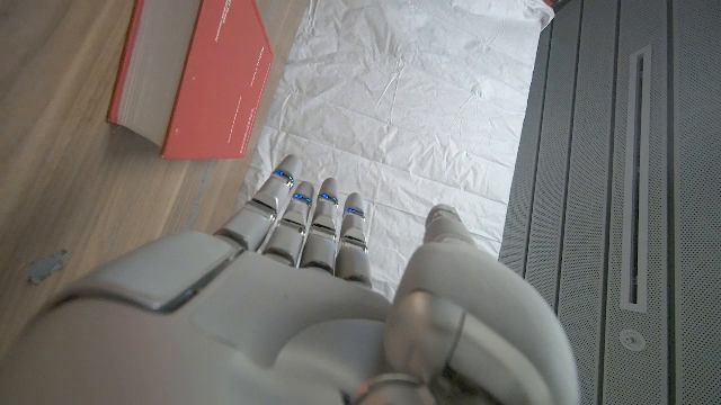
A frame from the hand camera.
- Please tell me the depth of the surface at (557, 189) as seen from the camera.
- 150.0 cm
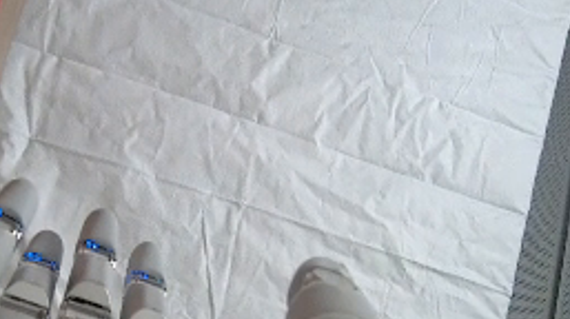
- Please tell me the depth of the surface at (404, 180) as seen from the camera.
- 83.6 cm
